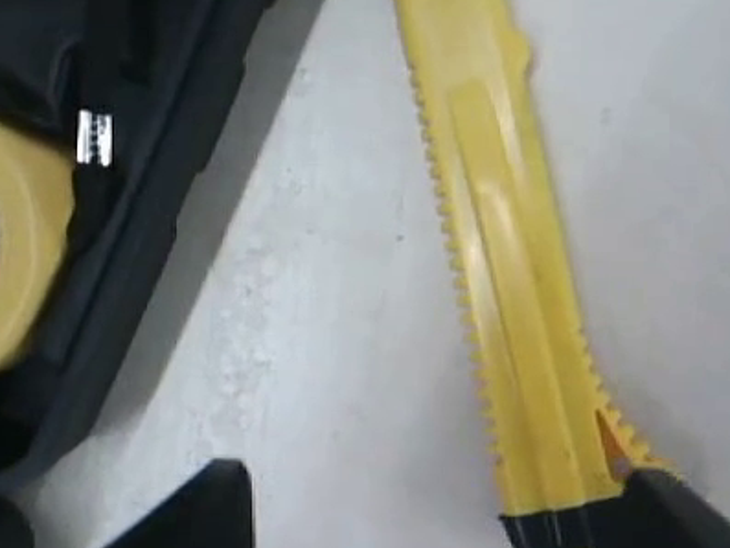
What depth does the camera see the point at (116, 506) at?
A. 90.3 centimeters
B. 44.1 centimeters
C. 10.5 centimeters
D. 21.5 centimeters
D.
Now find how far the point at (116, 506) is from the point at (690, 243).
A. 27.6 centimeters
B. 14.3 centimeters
B.
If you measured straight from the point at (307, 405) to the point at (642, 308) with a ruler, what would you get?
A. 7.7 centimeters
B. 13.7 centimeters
A.
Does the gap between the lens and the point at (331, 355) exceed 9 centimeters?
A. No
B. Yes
B.
